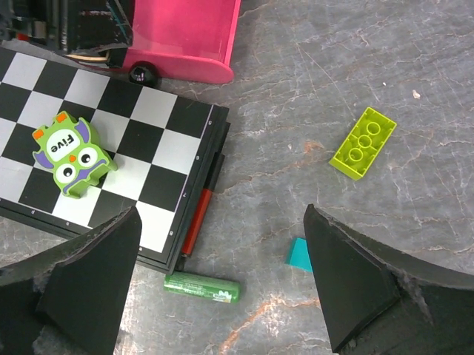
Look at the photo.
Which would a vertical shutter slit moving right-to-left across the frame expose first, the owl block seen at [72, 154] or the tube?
the tube
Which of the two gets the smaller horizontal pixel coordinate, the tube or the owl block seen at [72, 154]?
the owl block
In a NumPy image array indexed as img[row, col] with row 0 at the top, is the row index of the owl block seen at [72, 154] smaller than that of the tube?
yes
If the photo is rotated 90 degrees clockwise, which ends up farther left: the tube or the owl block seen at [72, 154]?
the tube
